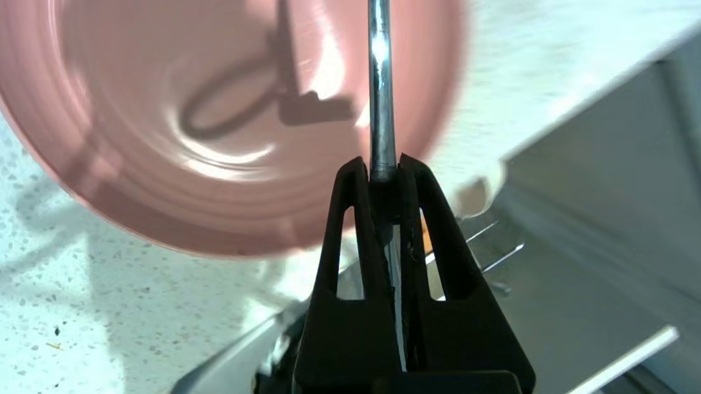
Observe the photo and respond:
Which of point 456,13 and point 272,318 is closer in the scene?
point 456,13

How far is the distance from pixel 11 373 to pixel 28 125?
0.492ft

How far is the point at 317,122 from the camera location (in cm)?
21.6

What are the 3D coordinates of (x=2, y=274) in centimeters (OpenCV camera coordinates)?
(-18.2, 4.0, 21.6)

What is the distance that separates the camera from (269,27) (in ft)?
0.660

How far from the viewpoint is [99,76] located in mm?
193

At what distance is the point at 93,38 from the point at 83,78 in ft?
0.060

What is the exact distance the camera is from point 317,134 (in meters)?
0.218

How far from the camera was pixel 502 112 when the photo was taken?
0.233 meters

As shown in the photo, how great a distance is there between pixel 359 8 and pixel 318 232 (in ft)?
0.365

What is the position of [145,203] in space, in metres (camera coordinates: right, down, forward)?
(-0.100, 0.003, 0.203)

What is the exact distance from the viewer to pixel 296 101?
0.212 metres

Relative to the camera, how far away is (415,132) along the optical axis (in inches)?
8.18

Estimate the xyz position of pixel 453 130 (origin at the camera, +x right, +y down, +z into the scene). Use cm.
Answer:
(5.6, -3.6, 23.1)

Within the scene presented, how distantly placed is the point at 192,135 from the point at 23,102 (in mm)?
69

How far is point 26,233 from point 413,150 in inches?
7.92

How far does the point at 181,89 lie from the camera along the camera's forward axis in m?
0.202

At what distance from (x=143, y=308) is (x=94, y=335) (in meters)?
0.032

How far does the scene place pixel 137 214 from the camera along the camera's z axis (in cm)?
19.8
